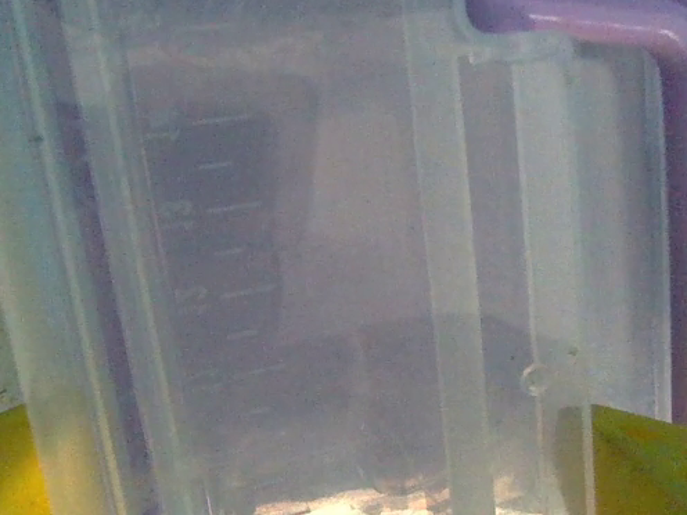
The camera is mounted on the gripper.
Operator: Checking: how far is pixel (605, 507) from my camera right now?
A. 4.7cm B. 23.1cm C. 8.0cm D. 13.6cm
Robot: C. 8.0cm
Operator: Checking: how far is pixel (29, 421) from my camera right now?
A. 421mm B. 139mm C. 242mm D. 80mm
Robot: D. 80mm
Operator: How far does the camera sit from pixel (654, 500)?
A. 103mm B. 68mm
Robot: B. 68mm
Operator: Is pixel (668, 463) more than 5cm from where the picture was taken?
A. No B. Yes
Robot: B. Yes
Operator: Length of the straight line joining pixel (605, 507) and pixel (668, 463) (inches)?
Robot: 0.6in
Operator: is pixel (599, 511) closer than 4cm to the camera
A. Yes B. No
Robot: B. No
